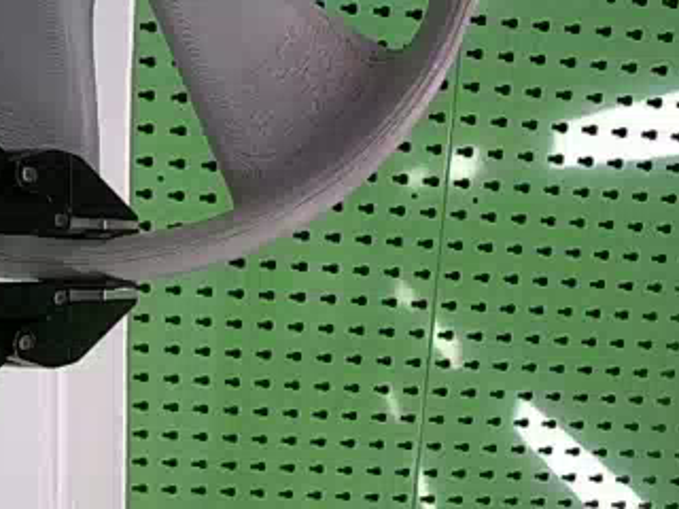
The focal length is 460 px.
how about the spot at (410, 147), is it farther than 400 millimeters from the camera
yes
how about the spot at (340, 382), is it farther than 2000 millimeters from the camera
no
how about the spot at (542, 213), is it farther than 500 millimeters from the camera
yes
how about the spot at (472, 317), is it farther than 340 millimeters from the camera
yes
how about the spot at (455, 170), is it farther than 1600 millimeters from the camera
no
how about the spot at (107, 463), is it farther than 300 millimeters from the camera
yes
